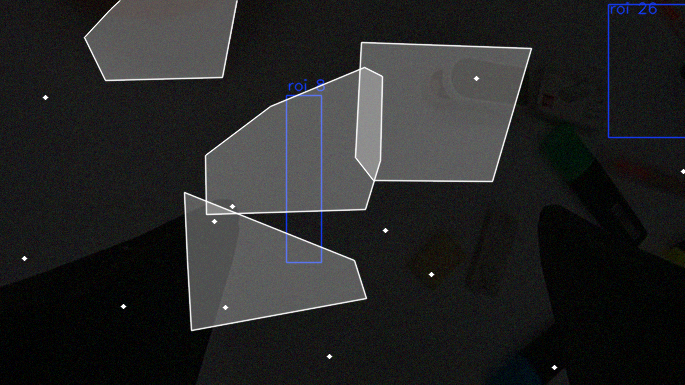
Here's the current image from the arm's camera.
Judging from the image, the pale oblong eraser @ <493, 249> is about 5.5 cm long.
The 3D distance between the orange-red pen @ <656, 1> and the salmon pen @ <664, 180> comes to 13.5 cm.
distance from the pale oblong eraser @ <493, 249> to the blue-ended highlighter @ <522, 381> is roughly 8.9 cm
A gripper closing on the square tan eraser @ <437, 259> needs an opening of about 3.3 cm.
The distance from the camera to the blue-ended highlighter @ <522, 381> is 32.3 cm.
